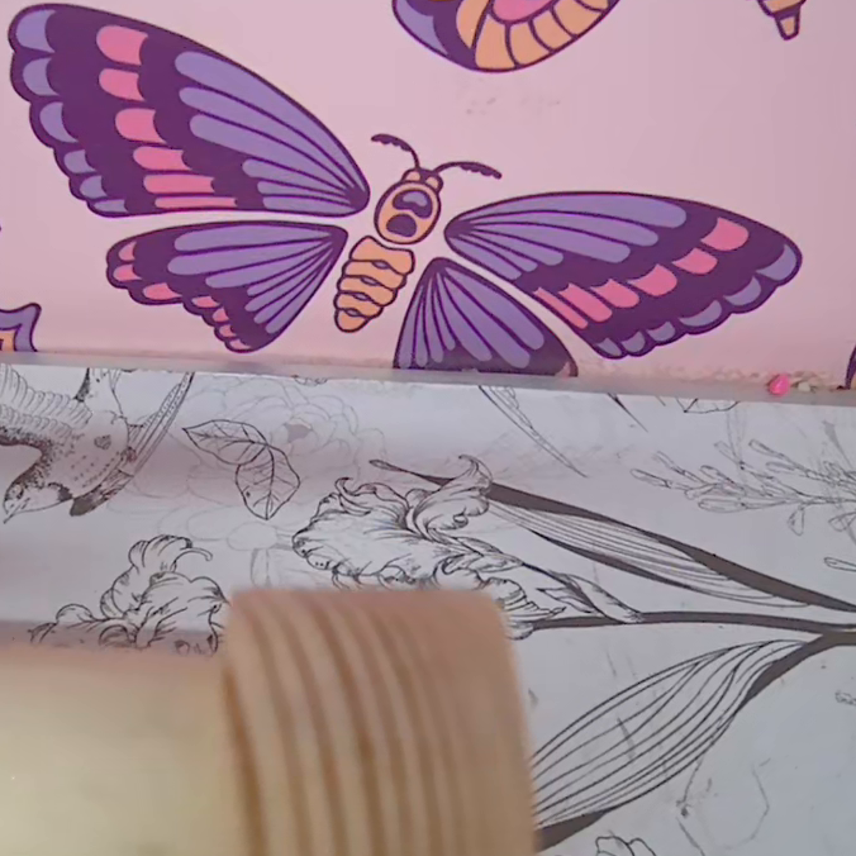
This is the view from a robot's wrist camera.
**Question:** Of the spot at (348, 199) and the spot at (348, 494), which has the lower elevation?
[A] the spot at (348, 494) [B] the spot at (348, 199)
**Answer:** A

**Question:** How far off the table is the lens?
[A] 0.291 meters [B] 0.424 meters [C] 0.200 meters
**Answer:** A

